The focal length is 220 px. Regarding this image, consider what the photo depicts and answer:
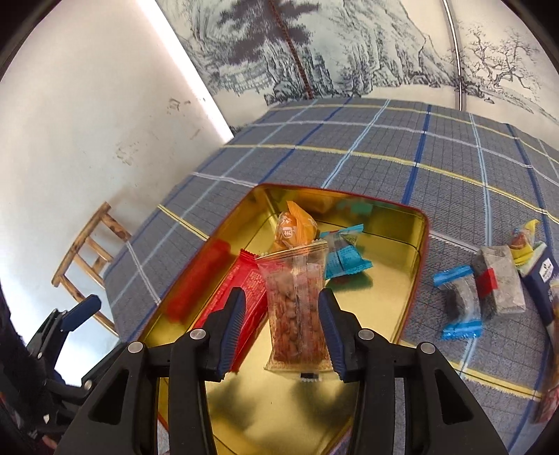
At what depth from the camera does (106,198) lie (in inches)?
26.78

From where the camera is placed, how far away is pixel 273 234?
0.239 metres

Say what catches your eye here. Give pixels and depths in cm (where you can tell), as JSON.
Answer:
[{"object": "blue-ended pack", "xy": [458, 308], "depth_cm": 11.1}, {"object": "red band", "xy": [493, 285]}, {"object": "blue candy", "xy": [344, 257], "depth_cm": 16.6}, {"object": "yellow candy", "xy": [524, 242]}, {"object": "navy box", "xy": [542, 280]}, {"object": "orange packet", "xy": [295, 229], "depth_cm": 18.7}]

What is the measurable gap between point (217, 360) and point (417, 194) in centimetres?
24.4

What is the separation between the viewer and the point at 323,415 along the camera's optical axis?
0.372 feet

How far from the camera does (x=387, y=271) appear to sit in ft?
0.549

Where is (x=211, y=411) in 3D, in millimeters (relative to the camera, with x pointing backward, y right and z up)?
(-136, -60, -153)

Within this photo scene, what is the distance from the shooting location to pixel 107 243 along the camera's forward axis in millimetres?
696

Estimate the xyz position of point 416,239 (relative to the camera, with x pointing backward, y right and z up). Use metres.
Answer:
(-0.155, 0.114, -0.002)

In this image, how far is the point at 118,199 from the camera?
0.729 metres

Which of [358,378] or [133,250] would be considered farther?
[133,250]

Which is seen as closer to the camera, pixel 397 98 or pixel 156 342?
pixel 156 342

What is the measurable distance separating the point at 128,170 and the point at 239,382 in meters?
0.942

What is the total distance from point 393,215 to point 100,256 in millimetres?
890

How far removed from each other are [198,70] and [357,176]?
3.051 feet

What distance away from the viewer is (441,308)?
0.129 m

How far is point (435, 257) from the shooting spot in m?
0.156

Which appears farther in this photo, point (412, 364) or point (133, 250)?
point (133, 250)
